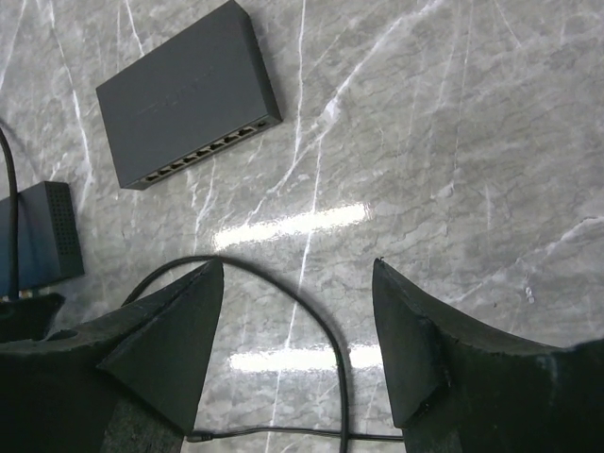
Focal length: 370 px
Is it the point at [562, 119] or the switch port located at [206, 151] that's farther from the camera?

That would be the switch port located at [206, 151].

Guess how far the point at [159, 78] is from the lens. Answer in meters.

Somewhere near 0.313 metres.

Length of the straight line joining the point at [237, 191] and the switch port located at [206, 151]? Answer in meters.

Around 0.043 metres, point to point.

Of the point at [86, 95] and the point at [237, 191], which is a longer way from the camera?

The point at [86, 95], I'd say.

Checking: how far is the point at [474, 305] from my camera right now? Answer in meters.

That's 0.246 metres.

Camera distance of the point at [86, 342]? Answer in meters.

About 0.068 metres from the camera.

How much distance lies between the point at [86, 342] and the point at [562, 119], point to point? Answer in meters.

Roughly 0.269 metres in a straight line.

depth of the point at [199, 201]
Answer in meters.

Maybe 0.328 metres.

